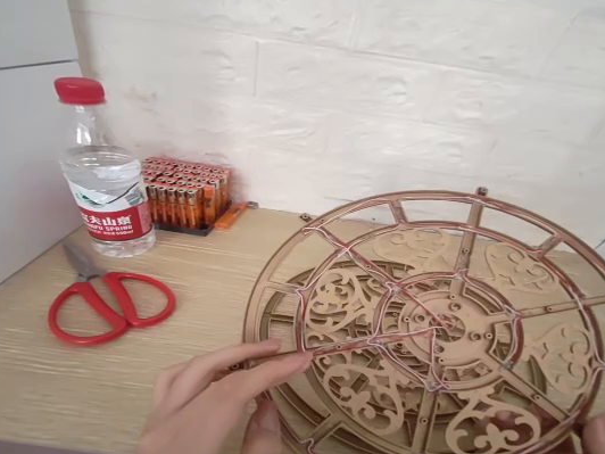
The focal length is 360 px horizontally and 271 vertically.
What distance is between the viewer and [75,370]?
27.7 centimetres

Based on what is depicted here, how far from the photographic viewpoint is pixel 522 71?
0.381 meters

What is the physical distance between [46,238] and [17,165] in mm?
105

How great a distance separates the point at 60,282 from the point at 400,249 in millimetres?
329

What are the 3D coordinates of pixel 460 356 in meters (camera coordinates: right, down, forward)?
(0.103, 0.111, 0.224)

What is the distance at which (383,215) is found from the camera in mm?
556

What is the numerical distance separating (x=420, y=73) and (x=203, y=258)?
1.197 ft

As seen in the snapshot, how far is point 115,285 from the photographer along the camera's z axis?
1.181 ft

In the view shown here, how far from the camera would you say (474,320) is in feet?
0.763

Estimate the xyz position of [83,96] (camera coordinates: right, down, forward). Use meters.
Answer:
(-0.166, -0.130, 0.283)

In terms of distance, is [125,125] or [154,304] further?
[125,125]

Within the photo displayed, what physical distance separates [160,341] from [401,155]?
388 mm

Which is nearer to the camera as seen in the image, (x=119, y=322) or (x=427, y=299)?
(x=427, y=299)

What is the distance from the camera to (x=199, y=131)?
1.564 feet

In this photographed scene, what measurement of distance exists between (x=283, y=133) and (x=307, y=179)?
0.089 metres

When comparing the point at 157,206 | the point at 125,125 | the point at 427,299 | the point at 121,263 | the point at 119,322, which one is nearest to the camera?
the point at 427,299

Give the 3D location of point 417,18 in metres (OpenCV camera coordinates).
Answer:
(0.113, -0.269, 0.358)

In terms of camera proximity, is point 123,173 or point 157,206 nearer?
point 123,173

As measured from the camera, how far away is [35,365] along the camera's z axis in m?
0.278

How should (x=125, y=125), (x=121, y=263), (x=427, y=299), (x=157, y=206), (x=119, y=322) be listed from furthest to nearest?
(x=125, y=125) → (x=157, y=206) → (x=121, y=263) → (x=119, y=322) → (x=427, y=299)

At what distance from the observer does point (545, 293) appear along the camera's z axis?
239mm

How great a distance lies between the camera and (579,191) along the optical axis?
469 mm

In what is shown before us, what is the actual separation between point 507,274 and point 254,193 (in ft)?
1.243
